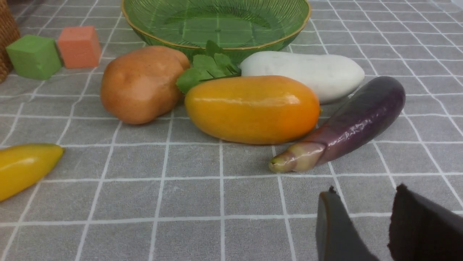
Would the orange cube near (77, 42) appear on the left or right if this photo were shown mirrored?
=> right
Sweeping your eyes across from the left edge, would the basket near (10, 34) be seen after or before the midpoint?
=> before
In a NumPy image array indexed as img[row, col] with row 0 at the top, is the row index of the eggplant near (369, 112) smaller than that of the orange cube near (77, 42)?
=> no
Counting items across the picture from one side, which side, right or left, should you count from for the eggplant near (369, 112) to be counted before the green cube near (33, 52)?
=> right
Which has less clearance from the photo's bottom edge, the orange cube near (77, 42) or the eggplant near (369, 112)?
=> the eggplant
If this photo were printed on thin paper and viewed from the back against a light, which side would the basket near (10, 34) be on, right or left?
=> right
